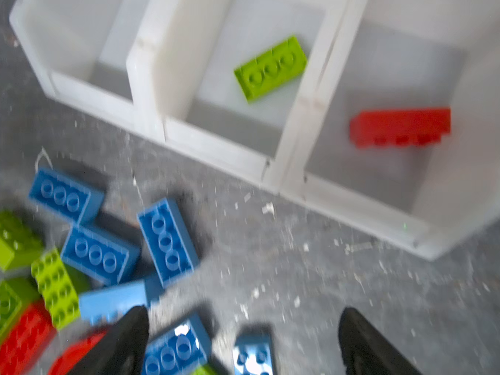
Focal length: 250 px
1. how far from the studded blue brick near column 180, row 350 are the gripper tips right now
Use metres.
0.157 metres.
2. Side of the lime green brick near column 14, row 294 with respect to the end effector: left or right?
Left.
